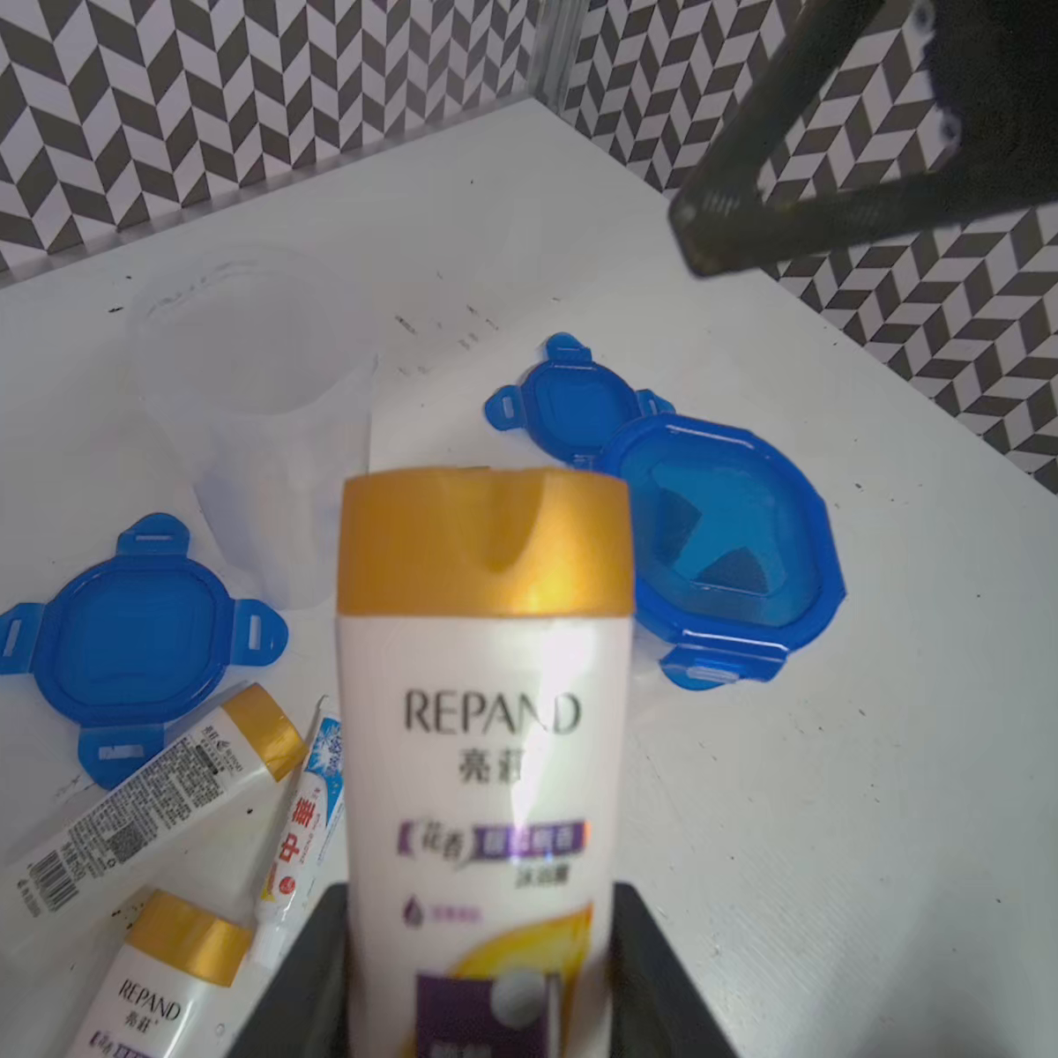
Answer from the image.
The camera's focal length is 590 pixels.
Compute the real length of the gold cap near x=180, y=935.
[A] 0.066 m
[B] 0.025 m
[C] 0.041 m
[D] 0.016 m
[C] 0.041 m
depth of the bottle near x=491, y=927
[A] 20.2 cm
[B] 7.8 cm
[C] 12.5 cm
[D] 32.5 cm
[B] 7.8 cm
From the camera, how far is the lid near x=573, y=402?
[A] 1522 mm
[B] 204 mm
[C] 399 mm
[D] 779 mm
[C] 399 mm
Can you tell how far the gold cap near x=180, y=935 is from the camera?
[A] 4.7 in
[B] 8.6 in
[B] 8.6 in
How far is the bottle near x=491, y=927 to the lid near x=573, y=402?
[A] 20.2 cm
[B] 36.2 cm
[B] 36.2 cm
